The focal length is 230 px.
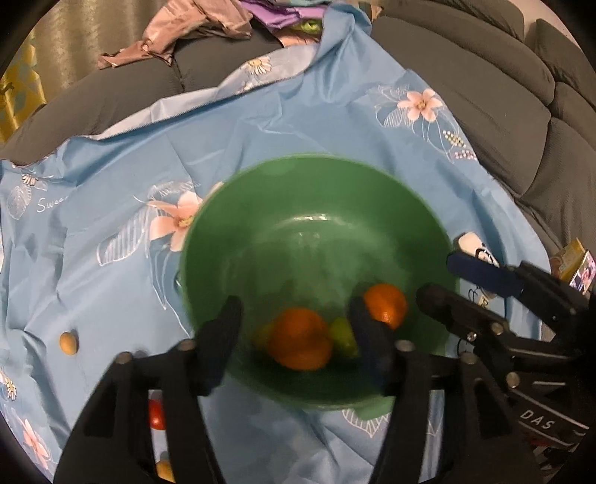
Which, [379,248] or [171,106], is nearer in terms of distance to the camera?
[379,248]

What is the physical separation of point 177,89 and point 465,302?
584 mm

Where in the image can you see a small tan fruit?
(69, 343)

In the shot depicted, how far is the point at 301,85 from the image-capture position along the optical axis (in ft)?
1.426

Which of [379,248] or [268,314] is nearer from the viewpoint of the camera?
[268,314]

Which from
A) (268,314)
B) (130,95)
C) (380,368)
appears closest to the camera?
(380,368)

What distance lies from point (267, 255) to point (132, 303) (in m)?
0.159

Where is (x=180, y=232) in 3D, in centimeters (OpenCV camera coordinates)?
(-12.1, -1.1, 21.1)

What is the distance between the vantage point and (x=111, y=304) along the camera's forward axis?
0.184 metres

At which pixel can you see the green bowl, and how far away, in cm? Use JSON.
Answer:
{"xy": [317, 179], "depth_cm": 22.1}

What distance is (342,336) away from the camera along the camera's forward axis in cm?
16.1

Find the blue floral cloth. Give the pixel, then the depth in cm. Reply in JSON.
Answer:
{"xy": [112, 186], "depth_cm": 28.4}

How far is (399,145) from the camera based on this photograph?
40.1cm

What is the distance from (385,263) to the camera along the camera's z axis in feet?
0.740

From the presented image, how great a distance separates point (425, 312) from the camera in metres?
0.104

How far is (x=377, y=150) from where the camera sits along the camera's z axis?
0.372m

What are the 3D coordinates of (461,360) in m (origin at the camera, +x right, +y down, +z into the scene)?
(0.060, 0.044, 0.061)

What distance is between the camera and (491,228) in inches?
10.50

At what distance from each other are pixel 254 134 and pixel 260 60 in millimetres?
221

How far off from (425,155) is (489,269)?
36.7 cm
